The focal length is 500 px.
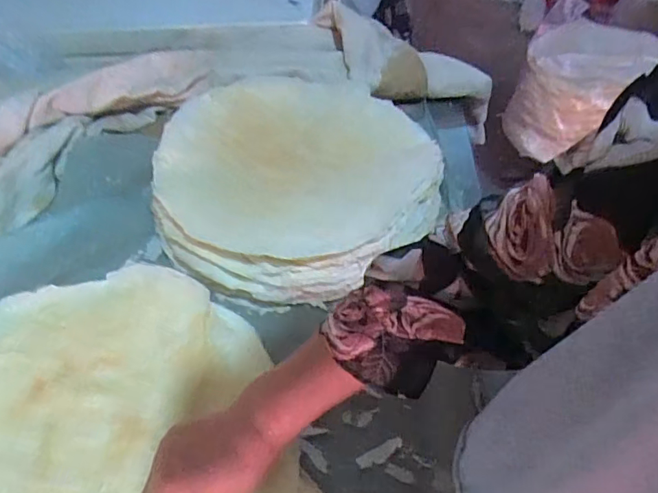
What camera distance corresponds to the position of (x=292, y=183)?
65.2cm

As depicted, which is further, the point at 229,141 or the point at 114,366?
the point at 229,141

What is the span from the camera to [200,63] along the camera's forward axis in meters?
0.850

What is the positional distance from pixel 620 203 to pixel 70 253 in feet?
1.923

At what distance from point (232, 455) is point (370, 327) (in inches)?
5.39

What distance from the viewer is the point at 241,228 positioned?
0.584m

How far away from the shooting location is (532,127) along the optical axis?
154.2 cm

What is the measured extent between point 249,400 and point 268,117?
1.512ft

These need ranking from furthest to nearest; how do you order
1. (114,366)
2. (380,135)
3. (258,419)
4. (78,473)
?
(380,135) > (114,366) > (78,473) > (258,419)

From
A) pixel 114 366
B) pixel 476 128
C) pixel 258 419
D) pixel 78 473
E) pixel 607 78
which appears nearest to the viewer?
pixel 258 419

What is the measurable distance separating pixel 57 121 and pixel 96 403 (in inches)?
19.10

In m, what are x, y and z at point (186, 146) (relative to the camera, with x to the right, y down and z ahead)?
(-0.191, -0.134, 0.658)

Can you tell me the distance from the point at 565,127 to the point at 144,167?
1.234 m

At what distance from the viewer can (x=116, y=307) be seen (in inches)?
21.32

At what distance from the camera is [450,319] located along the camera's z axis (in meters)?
0.369

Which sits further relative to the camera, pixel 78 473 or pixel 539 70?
pixel 539 70

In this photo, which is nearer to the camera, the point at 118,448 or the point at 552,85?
the point at 118,448

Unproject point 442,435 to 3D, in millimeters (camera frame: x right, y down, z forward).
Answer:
(107, 180, 483)

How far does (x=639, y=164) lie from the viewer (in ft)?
0.827

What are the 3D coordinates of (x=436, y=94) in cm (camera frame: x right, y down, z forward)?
(18.1, -26.0, 86.2)

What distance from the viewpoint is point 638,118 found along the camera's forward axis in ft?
0.825

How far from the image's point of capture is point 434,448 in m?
0.475

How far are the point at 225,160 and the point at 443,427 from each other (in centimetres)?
42.3
